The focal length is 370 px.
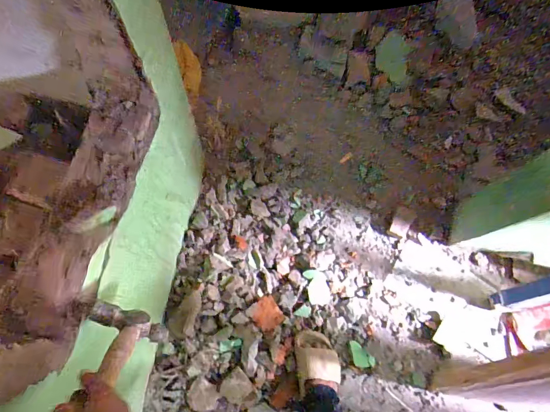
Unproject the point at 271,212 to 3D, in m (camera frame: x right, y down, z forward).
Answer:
(-0.014, 0.022, 1.311)

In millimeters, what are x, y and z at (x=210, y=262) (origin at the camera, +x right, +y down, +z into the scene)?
(-203, 179, 1163)

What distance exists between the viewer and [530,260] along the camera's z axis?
123.9cm

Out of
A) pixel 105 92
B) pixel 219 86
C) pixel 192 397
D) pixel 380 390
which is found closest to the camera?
pixel 105 92

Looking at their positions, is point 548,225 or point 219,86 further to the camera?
point 219,86

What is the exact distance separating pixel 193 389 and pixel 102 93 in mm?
860

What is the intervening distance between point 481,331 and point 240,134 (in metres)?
1.08

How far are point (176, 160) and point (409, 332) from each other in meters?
0.94

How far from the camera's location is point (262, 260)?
1237mm

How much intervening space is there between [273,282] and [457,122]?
859mm

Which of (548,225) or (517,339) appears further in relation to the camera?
(517,339)

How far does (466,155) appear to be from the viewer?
1.29 metres

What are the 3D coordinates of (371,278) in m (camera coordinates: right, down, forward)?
(0.338, 0.253, 1.295)

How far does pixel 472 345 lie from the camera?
1.25m

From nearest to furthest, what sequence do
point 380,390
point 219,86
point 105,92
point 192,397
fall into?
point 105,92 → point 192,397 → point 380,390 → point 219,86

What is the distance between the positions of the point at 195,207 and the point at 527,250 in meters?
1.12

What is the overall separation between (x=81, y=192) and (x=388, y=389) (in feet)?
3.61

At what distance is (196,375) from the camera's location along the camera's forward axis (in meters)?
1.11

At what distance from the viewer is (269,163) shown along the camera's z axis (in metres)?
1.37

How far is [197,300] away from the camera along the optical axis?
3.763 ft

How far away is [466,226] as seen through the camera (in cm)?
130.0

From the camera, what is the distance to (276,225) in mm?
1296

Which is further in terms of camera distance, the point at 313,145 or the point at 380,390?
the point at 313,145
